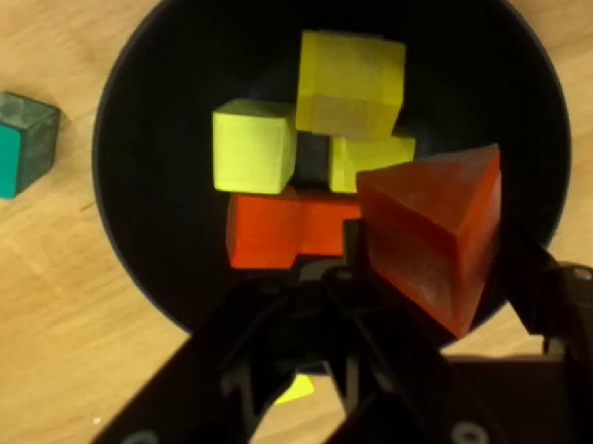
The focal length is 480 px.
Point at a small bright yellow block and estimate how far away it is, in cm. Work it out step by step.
Position in the image: (253, 128)
Endpoints: (254, 101), (254, 192)
Size in pixels = 192 − 101 = 91 px
Actual size ≈ 4.0 cm
Depth = focal length × actual size / size in pixels = 480 × 4.0 / 91 = 21.1 cm
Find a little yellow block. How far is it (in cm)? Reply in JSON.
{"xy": [358, 154], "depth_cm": 21.2}
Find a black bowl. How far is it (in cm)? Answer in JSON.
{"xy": [209, 53], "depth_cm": 18.7}
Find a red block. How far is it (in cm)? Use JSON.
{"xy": [428, 197], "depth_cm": 14.1}
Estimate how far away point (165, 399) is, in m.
0.082
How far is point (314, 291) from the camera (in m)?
0.125
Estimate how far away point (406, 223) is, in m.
0.144
